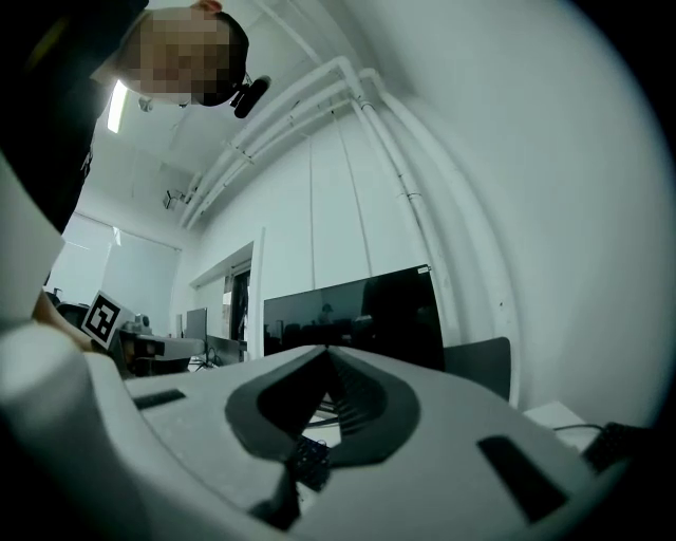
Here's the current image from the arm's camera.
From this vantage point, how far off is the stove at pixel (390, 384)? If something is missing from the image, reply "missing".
missing
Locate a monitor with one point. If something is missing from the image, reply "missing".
(354, 318)
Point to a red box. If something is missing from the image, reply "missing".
missing
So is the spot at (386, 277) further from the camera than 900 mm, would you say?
no
